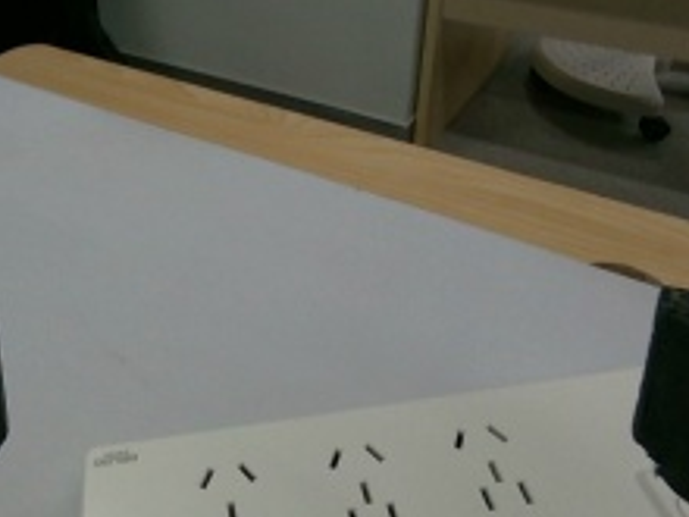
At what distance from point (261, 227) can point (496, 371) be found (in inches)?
5.81

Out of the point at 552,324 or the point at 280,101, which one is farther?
the point at 280,101

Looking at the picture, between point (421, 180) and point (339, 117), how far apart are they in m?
1.236

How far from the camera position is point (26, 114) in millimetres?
468

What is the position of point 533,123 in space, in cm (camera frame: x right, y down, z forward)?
(46.2, -33.5, 176.9)

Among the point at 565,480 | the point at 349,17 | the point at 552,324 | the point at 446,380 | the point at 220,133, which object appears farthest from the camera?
the point at 349,17

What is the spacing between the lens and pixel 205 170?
0.415 metres

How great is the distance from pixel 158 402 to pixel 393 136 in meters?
1.403

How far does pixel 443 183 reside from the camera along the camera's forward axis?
17.68 inches

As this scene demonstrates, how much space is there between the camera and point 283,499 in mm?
218

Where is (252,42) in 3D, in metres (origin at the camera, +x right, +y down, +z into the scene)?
(-0.227, -0.524, 1.640)

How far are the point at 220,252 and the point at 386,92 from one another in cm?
127.9

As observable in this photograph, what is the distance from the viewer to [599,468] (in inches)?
9.26

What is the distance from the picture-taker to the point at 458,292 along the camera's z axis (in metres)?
0.337

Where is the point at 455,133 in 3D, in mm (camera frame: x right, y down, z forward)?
(265, -308, 1724)

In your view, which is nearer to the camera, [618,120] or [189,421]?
[189,421]

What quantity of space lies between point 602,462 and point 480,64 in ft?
5.636

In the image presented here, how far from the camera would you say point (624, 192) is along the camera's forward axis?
5.054 feet

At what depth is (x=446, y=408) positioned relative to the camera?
0.251 m

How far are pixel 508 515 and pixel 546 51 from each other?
1.805 metres

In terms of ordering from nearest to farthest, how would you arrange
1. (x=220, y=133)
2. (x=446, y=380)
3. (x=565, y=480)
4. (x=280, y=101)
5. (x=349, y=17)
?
(x=565, y=480)
(x=446, y=380)
(x=220, y=133)
(x=349, y=17)
(x=280, y=101)

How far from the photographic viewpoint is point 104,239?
358 millimetres

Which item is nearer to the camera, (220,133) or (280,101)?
(220,133)
